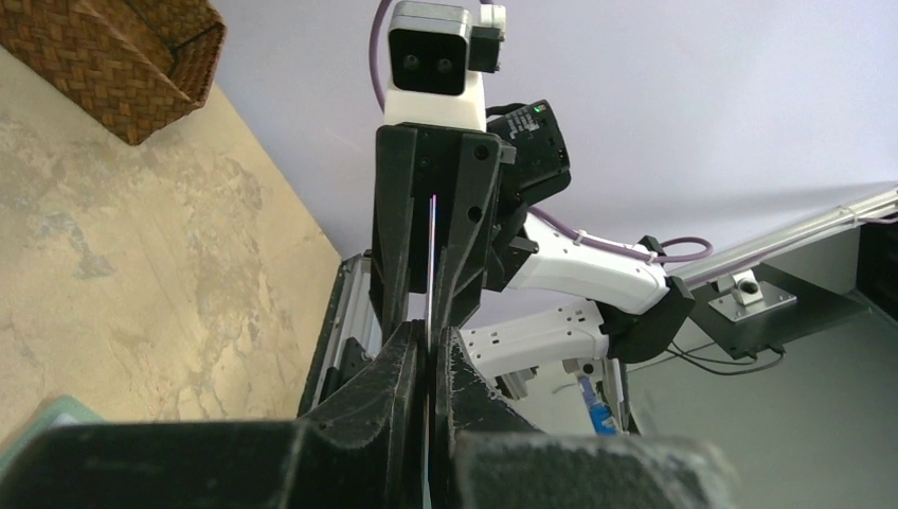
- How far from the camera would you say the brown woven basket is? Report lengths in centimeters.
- About 37.0 cm from the camera.
